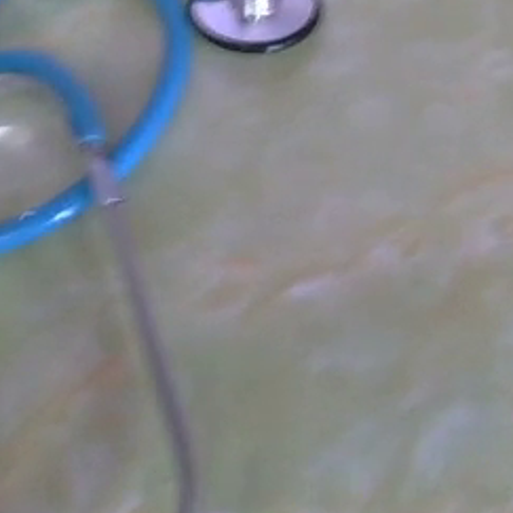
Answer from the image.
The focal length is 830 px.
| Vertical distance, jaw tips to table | 121 millimetres |
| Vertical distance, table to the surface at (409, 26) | 0 millimetres |
